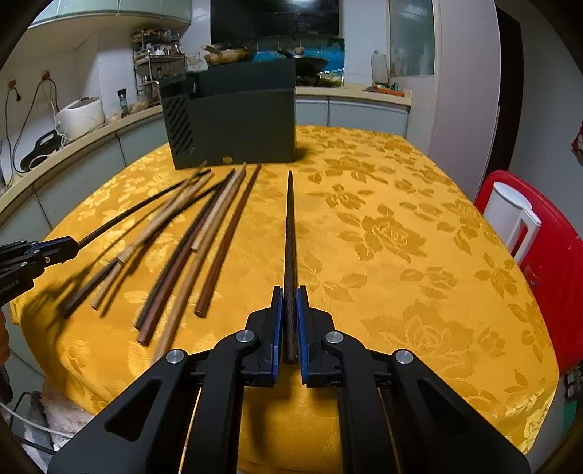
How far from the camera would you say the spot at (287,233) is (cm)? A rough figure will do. That's 18 cm.
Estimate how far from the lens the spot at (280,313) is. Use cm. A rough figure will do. 9 cm.
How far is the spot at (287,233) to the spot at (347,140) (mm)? Roughly 357 mm.
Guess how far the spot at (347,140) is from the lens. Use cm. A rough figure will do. I'd estimate 44 cm.
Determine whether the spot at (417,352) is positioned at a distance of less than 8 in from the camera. yes
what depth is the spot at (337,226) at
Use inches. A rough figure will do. Around 8 in.
